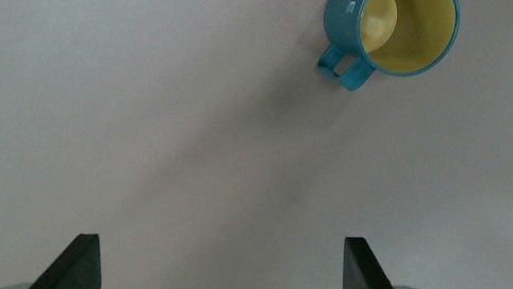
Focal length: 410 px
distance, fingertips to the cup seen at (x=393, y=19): 312 millimetres
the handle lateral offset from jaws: 94 millimetres to the right
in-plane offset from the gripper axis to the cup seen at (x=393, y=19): 151 millimetres to the right, 107 millimetres up
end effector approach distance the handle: 174 millimetres
